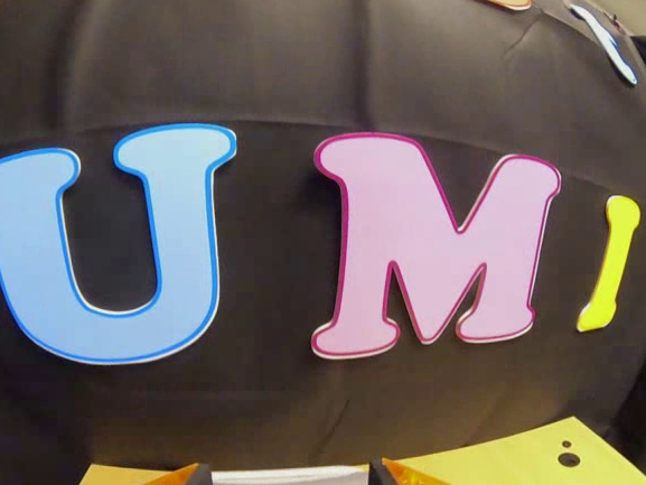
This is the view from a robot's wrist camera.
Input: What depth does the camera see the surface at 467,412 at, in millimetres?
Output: roughly 550 mm
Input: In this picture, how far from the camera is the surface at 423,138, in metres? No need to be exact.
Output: roughly 0.40 m
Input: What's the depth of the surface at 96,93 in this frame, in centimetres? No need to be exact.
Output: roughly 31 cm
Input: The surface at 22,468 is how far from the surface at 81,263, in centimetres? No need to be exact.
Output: roughly 53 cm
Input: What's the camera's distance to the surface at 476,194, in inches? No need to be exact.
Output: roughly 17 in
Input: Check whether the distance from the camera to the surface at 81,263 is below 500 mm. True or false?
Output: true
